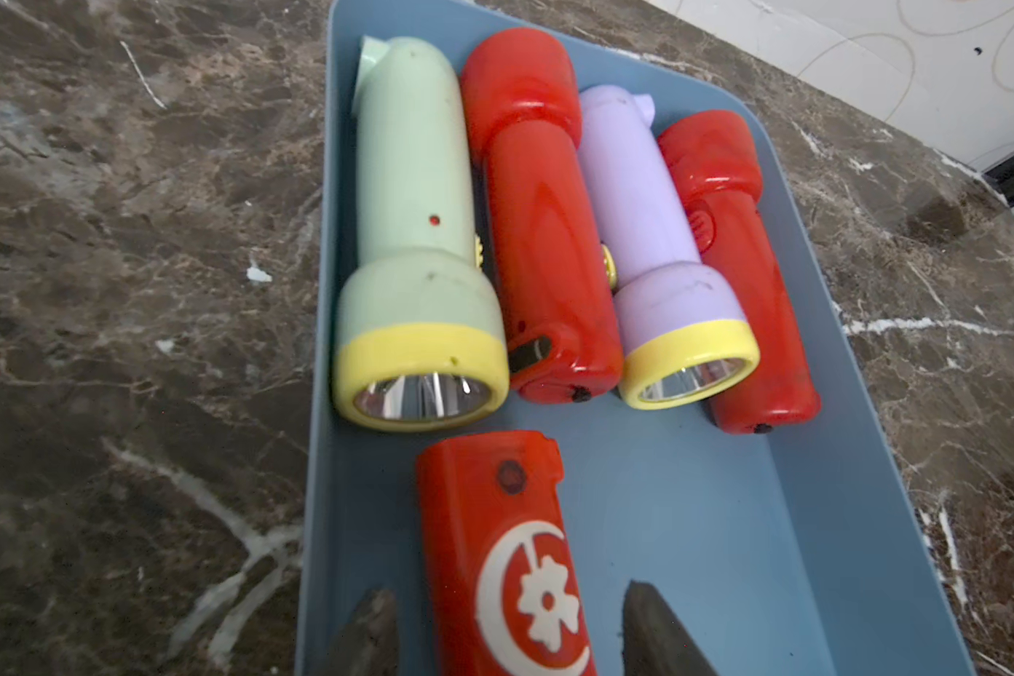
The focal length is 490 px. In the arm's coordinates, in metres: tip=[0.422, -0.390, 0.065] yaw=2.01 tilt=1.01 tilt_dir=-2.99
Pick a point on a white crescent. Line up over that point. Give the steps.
White crescent: pixel (496, 611)
Going straight down, the gripper lands at: (486, 613)
Error right in the picture ≈ 0.002 m
Error up in the picture ≈ 0.000 m
Picture right, in the arm's axes = (cos(yaw), sin(yaw)) = (cos(2.01), sin(2.01)) = (-0.425, 0.905)
Picture up, in the arm's axes = (-sin(yaw), cos(yaw)) = (-0.905, -0.425)
Move = error right · picture right + error up · picture up = 0.002 · (-0.425, 0.905) + 0.000 · (-0.905, -0.425) = (-0.001, 0.002) m
New position = tip + move = (0.422, -0.390) + (-0.001, 0.002) = (0.421, -0.388) m
Distance to move = √((-0.001)² + 0.002²) = 0.002 m
Already lined up (within 0.02 m)? 0.002 < 0.02, so yes
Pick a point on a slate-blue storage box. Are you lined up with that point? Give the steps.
Slate-blue storage box: pixel (686, 543)
Going straight down, the gripper lands at: (486, 613)
Error right in the picture ≈ 0.086 m
Error up in the picture ≈ 0.019 m
Picture right, in the arm's axes = (cos(yaw), sin(yaw)) = (cos(2.01), sin(2.01)) = (-0.425, 0.905)
Picture up, in the arm's axes = (-sin(yaw), cos(yaw)) = (-0.905, -0.425)
Move = error right · picture right + error up · picture up = 0.086 · (-0.425, 0.905) + 0.019 · (-0.905, -0.425) = (-0.054, 0.070) m
New position = tip + move = (0.422, -0.390) + (-0.054, 0.070) = (0.368, -0.320) m
Distance to move = √((-0.054)² + 0.070²) = 0.088 m
Lined up (within 0.02 m)? 0.088 ≥ 0.02, so no
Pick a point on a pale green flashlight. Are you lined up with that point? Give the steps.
Pale green flashlight: pixel (413, 241)
Going straight down, the gripper lands at: (486, 613)
Error right in the picture ≈ -0.024 m
Error up in the picture ≈ 0.081 m
Picture right, in the arm's axes = (cos(yaw), sin(yaw)) = (cos(2.01), sin(2.01)) = (-0.425, 0.905)
Picture up, in the arm's axes = (-sin(yaw), cos(yaw)) = (-0.905, -0.425)
Move = error right · picture right + error up · picture up = -0.024 · (-0.425, 0.905) + 0.081 · (-0.905, -0.425) = (-0.063, -0.056) m
New position = tip + move = (0.422, -0.390) + (-0.063, -0.056) = (0.359, -0.446) m
Distance to move = √((-0.063)² + (-0.056)²) = 0.084 m
Lined up (within 0.02 m)? 0.084 ≥ 0.02, so no
